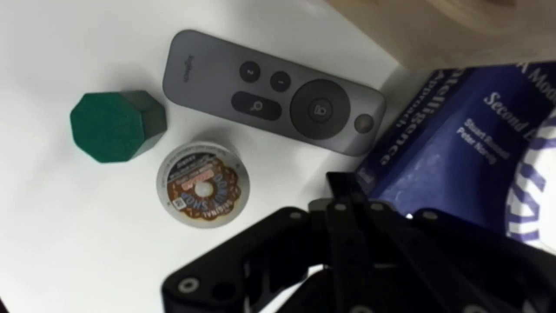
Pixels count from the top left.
Operator: If you stretched a string from the spot at pixel (526, 105) straight to the spot at pixel (299, 29), how long would it be?
Robot: Approximately 135 mm
Operator: If you stretched a string from the spot at pixel (203, 84) straight to the spot at pixel (389, 42), how long would it be?
Robot: Approximately 115 mm
Operator: If you stretched a string from the spot at pixel (383, 140) straight to the spot at pixel (492, 62), how long would it be?
Robot: Approximately 87 mm
Operator: When you look at this picture and think about how far things are from the camera, which would you say is nearer, the spot at pixel (389, 42) or the spot at pixel (492, 62)?
Robot: The spot at pixel (492, 62)
Operator: Pick the nearer of the spot at pixel (212, 151) and the spot at pixel (299, 29).
Robot: The spot at pixel (212, 151)
Operator: Depth ordering question: the spot at pixel (526, 105) in front of the spot at pixel (383, 140) relative to the camera?
Robot: Yes
Operator: Range to the spot at pixel (203, 84)?
Robot: Approximately 201 mm
